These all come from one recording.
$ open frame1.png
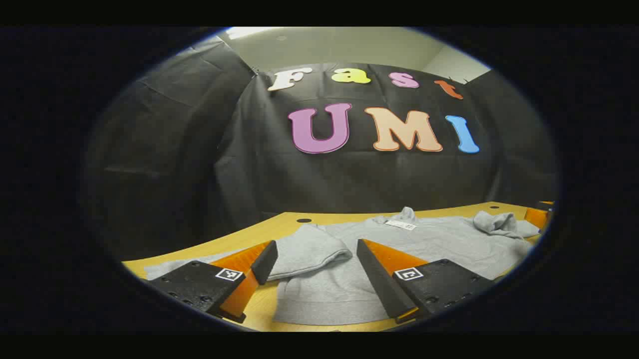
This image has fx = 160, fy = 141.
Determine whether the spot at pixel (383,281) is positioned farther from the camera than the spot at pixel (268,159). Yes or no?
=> no
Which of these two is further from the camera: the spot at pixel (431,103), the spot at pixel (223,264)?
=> spot at pixel (431,103)
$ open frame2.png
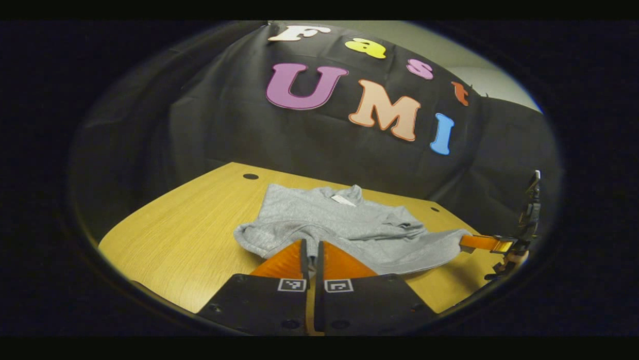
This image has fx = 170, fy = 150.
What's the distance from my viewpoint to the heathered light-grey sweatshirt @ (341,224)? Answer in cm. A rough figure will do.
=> 37
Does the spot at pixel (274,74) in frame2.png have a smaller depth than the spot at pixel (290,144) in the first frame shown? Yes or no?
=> yes
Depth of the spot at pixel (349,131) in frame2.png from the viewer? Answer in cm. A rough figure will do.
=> 66
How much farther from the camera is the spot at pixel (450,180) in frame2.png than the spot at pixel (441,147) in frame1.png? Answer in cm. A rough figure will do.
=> 16
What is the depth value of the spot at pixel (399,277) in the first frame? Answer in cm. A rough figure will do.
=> 6
